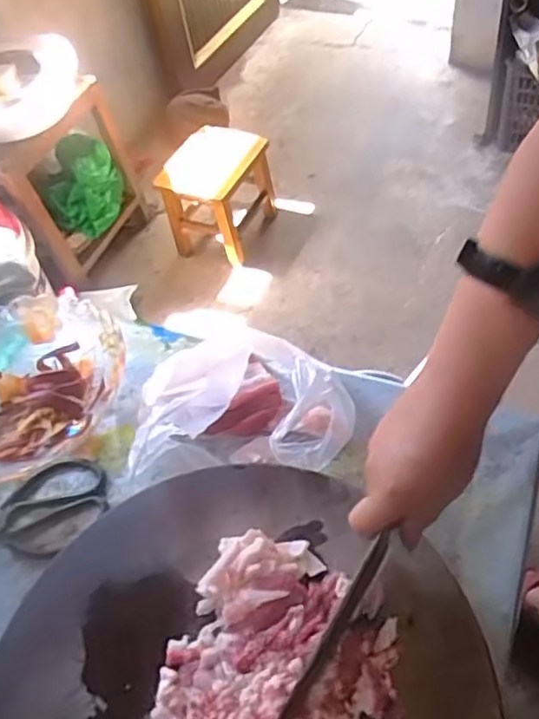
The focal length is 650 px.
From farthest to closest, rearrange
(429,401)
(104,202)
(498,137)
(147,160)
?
(147,160) → (498,137) → (104,202) → (429,401)

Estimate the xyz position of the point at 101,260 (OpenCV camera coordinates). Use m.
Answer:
(-0.466, -0.279, 1.826)

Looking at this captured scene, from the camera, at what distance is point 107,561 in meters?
0.559

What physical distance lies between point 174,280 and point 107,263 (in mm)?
195

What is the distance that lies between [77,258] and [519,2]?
1431mm

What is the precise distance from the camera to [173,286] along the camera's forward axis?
6.084ft

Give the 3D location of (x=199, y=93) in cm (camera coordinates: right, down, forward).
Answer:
(-27.1, -102.8, 244.4)

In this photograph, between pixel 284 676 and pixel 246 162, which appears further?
pixel 246 162

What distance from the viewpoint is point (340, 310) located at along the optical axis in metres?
1.674

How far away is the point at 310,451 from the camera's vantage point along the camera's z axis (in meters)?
0.584

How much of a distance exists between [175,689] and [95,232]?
55.22 inches

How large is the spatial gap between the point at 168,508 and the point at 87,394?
0.206m

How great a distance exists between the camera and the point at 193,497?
578 mm

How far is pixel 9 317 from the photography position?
2.472ft

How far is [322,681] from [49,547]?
292 mm

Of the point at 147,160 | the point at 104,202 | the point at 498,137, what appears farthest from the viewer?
the point at 147,160

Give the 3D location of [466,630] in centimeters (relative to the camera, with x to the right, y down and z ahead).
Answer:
(14.9, 20.4, 50.0)

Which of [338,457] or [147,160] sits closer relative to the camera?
[338,457]

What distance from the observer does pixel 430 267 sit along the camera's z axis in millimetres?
1683

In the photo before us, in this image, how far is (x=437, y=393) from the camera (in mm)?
446

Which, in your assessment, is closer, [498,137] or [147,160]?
[498,137]

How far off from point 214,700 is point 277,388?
278 millimetres

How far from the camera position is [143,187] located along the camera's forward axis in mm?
1993
